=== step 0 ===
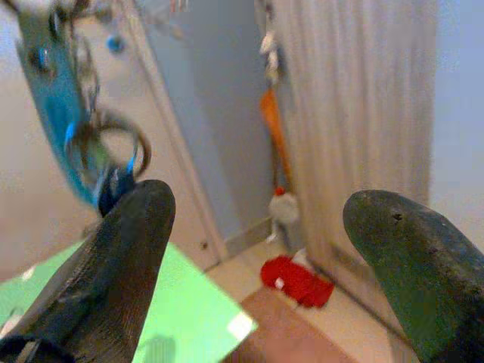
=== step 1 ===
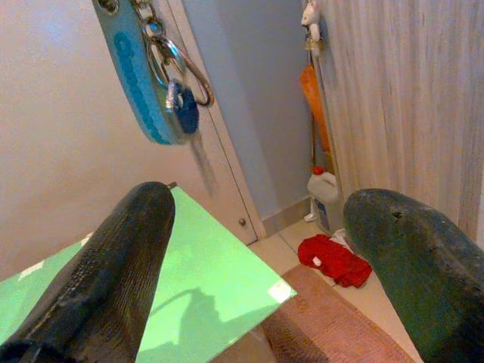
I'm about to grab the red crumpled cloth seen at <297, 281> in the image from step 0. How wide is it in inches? 4.7
